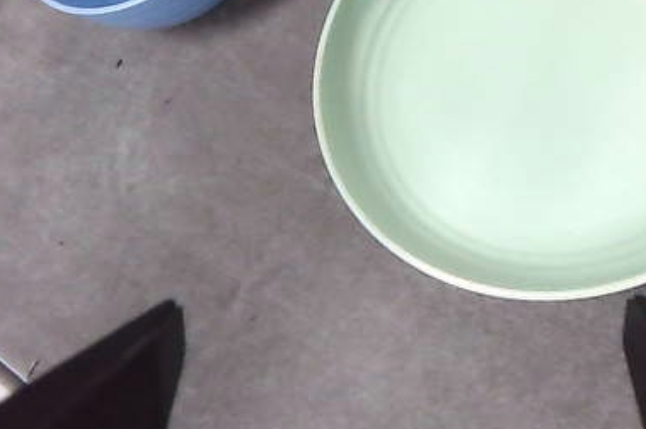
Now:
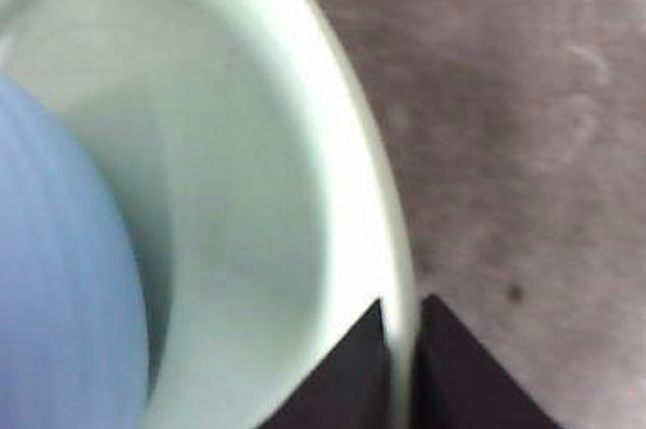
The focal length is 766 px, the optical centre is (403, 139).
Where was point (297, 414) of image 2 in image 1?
on the gripper
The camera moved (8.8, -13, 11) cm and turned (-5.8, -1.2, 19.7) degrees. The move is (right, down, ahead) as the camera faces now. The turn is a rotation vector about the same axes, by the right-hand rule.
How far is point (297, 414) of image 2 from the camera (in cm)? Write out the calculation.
Match in image 1: it moves with the camera, so can't triangulate
Depth by eye ≈ 8.6 cm
